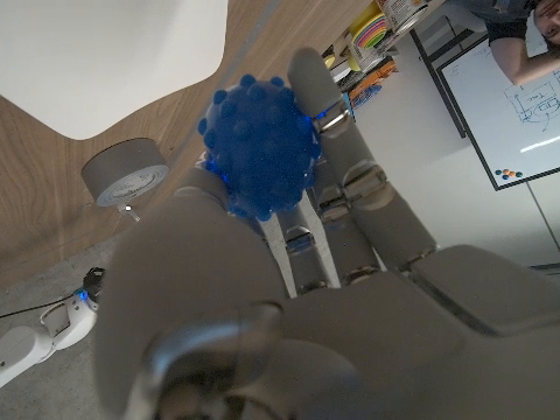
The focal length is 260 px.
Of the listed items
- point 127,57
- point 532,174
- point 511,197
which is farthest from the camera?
point 511,197

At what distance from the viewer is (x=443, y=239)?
2.342 meters

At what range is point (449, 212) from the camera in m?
2.241

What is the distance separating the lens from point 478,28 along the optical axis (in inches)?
58.32

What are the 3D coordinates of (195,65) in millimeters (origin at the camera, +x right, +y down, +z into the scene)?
(-101, -156, 302)

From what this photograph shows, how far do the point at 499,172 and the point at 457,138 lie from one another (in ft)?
1.189

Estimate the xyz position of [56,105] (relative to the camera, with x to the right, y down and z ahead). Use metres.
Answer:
(-0.212, -0.091, 0.224)

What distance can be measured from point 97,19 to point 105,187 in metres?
0.260

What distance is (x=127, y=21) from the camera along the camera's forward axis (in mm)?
206

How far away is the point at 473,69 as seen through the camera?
167.6cm

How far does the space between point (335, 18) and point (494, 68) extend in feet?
5.344

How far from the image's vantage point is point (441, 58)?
5.778 feet

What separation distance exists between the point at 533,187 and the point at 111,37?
2.462m

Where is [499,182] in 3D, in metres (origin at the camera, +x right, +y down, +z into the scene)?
(1.343, -0.150, 1.806)

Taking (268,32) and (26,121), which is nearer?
(26,121)

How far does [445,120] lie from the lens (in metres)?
2.032

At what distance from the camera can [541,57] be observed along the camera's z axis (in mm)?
1333

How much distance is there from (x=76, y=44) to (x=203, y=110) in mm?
280

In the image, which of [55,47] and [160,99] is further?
[160,99]

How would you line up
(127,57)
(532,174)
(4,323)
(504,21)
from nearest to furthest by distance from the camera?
(127,57) → (4,323) → (504,21) → (532,174)

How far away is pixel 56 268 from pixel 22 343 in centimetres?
55.3

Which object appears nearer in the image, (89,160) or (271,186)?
(271,186)

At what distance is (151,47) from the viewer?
243 mm
